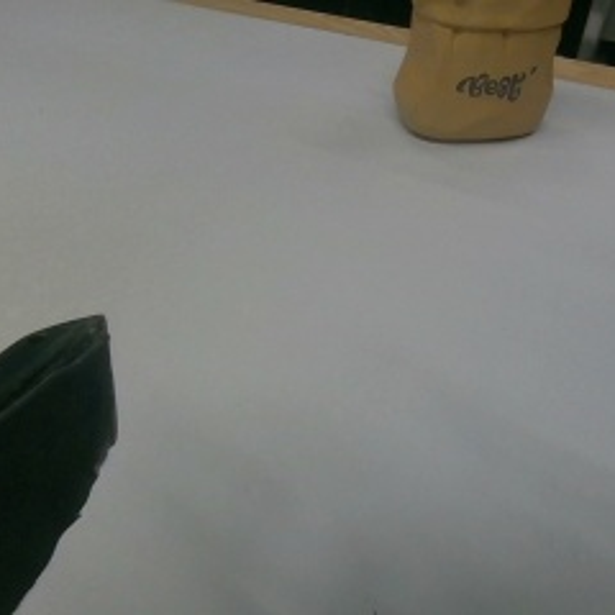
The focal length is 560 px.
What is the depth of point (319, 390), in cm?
18.4
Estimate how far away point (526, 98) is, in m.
0.285
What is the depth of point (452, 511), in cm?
15.3
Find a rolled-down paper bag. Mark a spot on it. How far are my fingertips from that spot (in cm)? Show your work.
Where the fingertips would meet: pixel (371, 339), depth ≈ 11.2 cm
Rolled-down paper bag: pixel (477, 70), depth ≈ 27.2 cm
Ahead = object depth - fingertip depth = 27.2 - 11.2 = 16.0 cm
Right of the fingertips ≈ 6.5 cm
Down from the fingertips ≈ -12.2 cm
Straight-line distance = sqrt(ahead^2 + right^2 + down^2) = sqrt(16.0^2 + 6.5^2 + (-12.2)^2) = 21.1 cm
